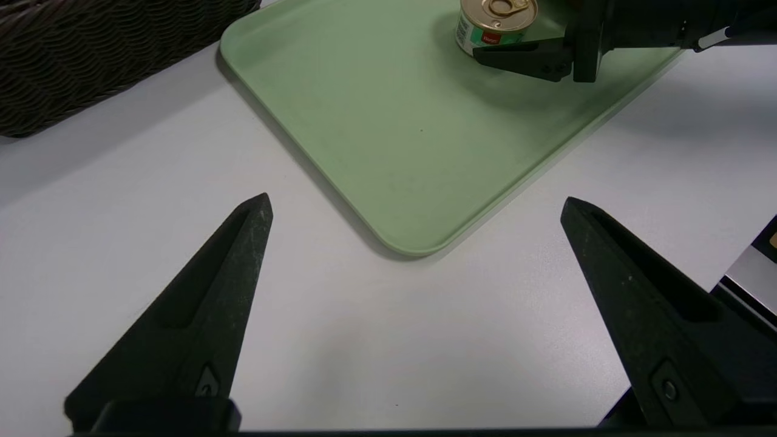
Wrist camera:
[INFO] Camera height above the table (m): 0.261
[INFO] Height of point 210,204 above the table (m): 0.000
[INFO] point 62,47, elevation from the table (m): 0.068
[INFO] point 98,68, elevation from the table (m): 0.037
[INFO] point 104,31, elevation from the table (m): 0.064
